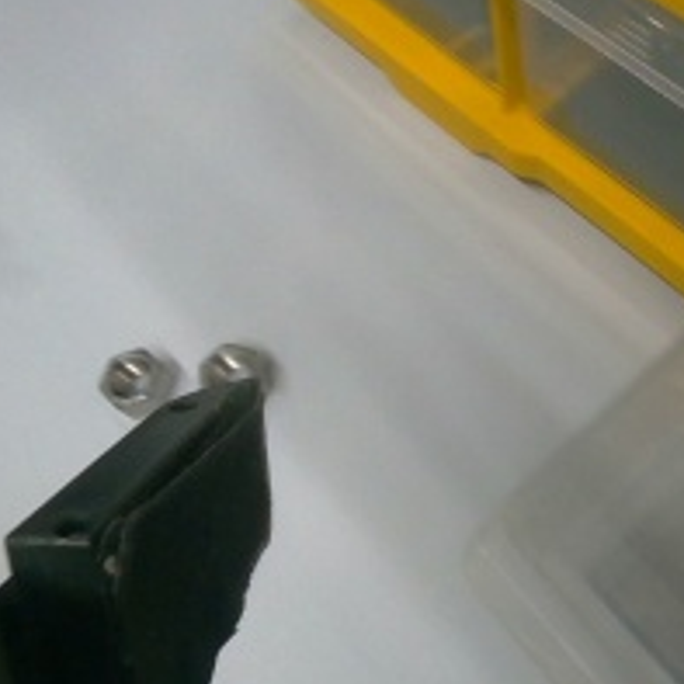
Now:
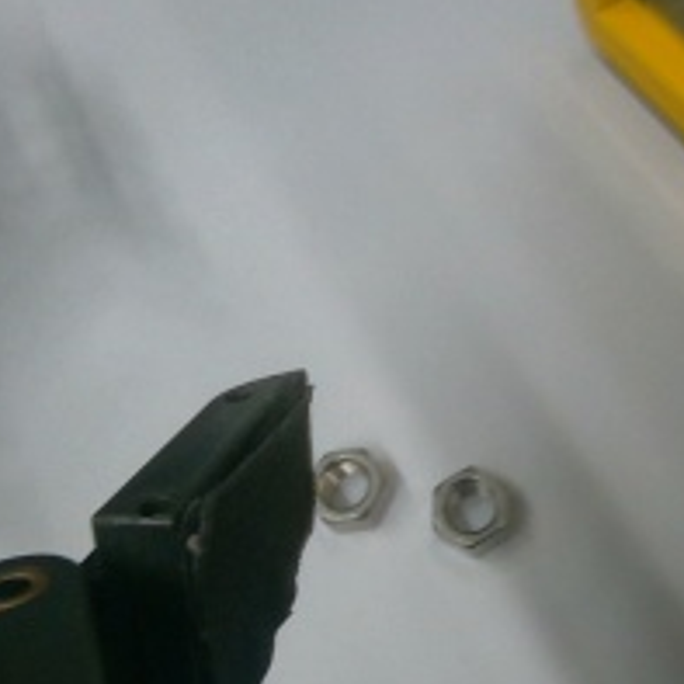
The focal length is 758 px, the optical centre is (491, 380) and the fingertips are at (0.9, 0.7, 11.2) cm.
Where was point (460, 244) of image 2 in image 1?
[212, 182]
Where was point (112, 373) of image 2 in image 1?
out of view
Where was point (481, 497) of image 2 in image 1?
[235, 362]
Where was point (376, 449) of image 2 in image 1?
[154, 348]
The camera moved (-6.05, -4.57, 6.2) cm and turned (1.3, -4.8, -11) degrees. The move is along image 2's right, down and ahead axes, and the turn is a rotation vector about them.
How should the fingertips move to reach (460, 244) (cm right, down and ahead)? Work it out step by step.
Same point in image 1: (212, 182)
Lens distortion: small
Corrected for the turn = (212, 182) rotated by (-1.3, 4.8, 11) degrees = (323, 163)
Shift in x = 323 - 460 = -137 px
Pixels from centre = 323 - 491 = -168 px
Depth = (focal length × move right - pixels from centre × move ahead) / shift = (758 × (-6.05) - (-168) × 6.2) / (-137) = (-4585.9 - (-1041.6)) / (-137) = -3544.3 / (-137) = 25.9 cm
Right of the camera = (x - centre x) × depth / focal length = (460 - 491) × 25.9 / 758 = -1.1 cm
Down from the camera = (y - centre y) × depth / focal length = (244 - 380) × 25.9 / 758 = -4.6 cm
From the fingertips = (right, down, depth) - fingertips = (-1.1, -4.6, 25.9) - (0.9, 0.7, 11.2) = (-2.0, -5.3, 14.7) cm
Between the fingers? no
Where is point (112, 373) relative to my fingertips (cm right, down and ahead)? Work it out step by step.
Same point in image 1: out of view, so can't triangulate
Depth ≈ 24.5 cm
Right of the camera = (x - centre x) × depth / focal length = (112 - 491) × 24.5 / 758 = -12.2 cm
Down from the camera = (y - centre y) × depth / focal length = (373 - 380) × 24.5 / 758 = -0.2 cm
From the fingertips = (right, down, depth) - fingertips = (-12.2, -0.2, 24.5) - (0.9, 0.7, 11.2) = (-13.1, -0.9, 13.3) cm
Between the fingers? no
